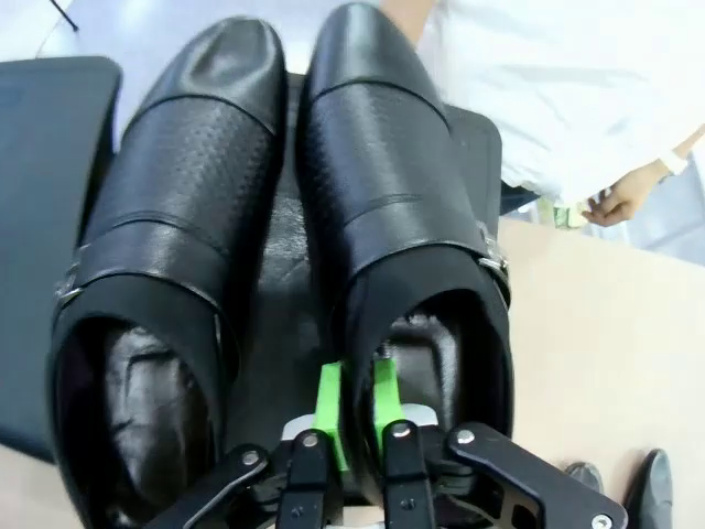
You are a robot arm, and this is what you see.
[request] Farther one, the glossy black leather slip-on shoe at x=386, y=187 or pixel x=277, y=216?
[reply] pixel x=277, y=216
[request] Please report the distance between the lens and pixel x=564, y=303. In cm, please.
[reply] 35.2cm
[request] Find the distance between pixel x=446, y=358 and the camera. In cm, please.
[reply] 14.3cm
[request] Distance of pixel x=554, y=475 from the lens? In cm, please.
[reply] 7.5cm
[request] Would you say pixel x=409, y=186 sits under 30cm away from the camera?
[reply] yep
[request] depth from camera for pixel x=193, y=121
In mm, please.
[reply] 148mm
